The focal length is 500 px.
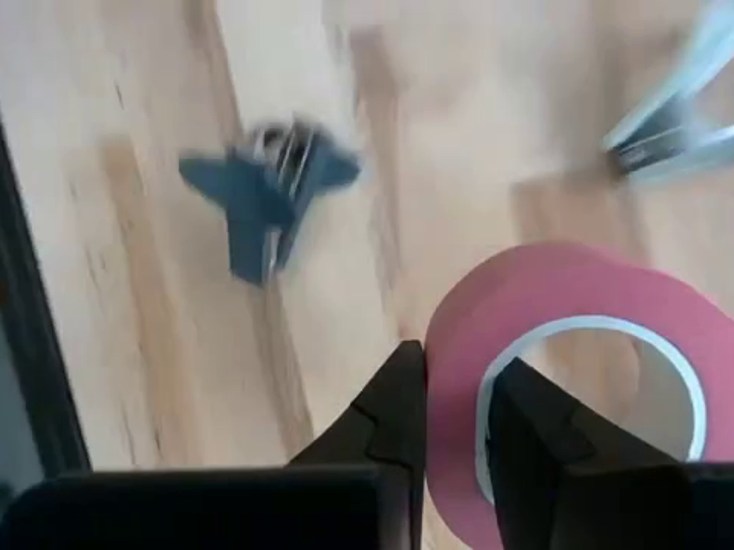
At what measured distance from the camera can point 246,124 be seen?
183 mm

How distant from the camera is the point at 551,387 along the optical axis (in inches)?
3.08

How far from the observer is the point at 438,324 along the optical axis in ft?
0.323

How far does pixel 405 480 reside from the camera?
5.8 centimetres

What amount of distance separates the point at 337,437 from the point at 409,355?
3.5cm

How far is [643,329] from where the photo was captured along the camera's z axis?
0.083m

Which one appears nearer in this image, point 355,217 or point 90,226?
point 355,217

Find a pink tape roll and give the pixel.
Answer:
(630, 382)

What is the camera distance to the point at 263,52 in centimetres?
18.0

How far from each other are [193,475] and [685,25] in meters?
0.190

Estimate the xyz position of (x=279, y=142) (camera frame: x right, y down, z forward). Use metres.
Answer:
(-0.031, -0.048, 0.181)

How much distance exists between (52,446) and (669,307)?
231mm

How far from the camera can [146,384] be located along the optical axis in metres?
0.201

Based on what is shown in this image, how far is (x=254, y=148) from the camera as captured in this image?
0.600 ft

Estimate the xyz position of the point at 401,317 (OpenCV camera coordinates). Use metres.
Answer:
(0.013, 0.015, 0.178)

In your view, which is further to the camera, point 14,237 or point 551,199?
point 14,237

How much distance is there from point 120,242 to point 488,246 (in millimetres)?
140
